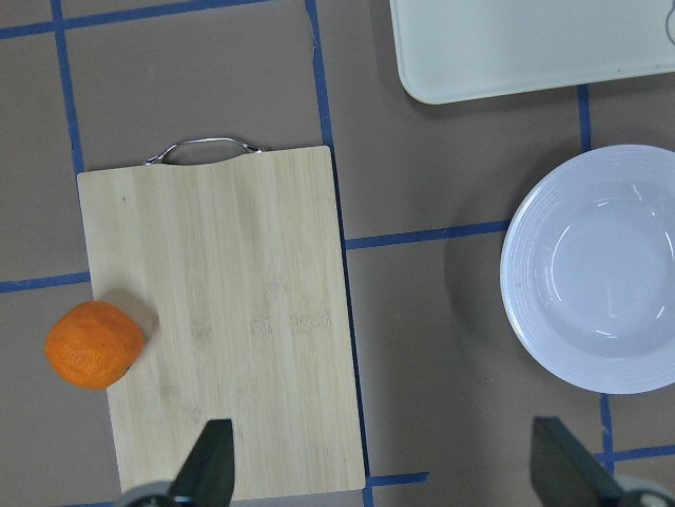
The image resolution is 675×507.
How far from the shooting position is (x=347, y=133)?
46.4 cm

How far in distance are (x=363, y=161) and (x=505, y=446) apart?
312 mm

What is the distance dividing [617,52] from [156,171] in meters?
0.443

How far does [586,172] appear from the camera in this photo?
16.87 inches

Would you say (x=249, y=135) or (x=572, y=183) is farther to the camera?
(x=249, y=135)

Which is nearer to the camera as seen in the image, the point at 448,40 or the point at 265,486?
the point at 448,40

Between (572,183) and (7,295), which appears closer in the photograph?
(572,183)

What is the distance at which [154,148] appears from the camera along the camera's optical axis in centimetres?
47.1

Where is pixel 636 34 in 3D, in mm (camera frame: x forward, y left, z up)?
(445, -271, 202)

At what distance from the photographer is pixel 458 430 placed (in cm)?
48.3

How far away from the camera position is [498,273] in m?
0.470

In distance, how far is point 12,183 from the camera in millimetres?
479

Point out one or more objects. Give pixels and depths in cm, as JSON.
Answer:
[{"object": "orange", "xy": [95, 344], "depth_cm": 41.6}]

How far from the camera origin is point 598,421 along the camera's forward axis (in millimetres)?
478

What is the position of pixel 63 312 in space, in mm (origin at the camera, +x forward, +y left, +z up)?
(490, 277, -57)

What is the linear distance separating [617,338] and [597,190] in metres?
0.140

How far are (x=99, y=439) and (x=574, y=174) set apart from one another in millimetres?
524

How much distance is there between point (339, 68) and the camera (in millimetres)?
459
